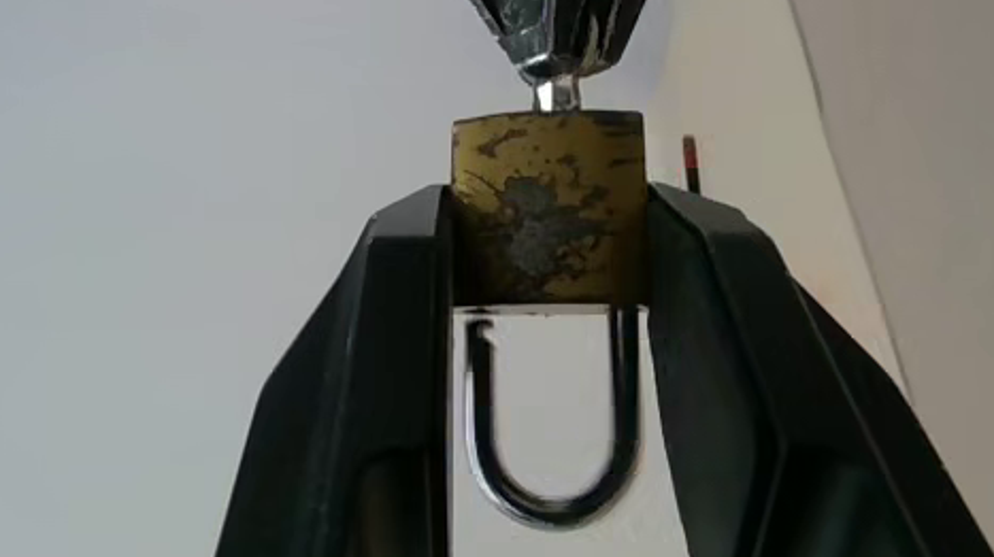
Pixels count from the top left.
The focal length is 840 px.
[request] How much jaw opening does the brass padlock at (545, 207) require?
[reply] ~2.1 cm
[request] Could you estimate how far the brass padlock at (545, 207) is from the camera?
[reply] ~9.3 cm
